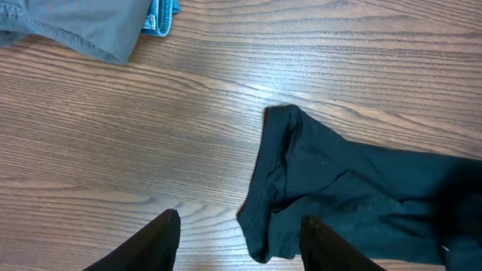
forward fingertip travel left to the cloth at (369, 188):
0.186 m
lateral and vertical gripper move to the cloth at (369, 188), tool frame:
0.167 m right, 0.130 m down
